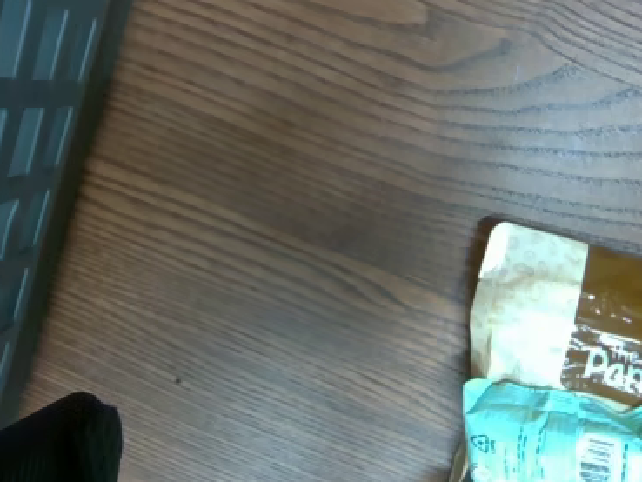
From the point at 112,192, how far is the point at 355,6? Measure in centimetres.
15.0 centimetres
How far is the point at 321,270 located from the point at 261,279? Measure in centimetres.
3.0 centimetres
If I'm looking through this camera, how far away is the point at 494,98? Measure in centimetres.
25.1 centimetres
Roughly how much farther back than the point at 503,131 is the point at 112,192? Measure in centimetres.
3.9 centimetres
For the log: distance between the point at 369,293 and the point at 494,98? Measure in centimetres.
11.0 centimetres
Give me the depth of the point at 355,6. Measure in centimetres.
25.4 centimetres
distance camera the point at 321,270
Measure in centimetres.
28.2 centimetres
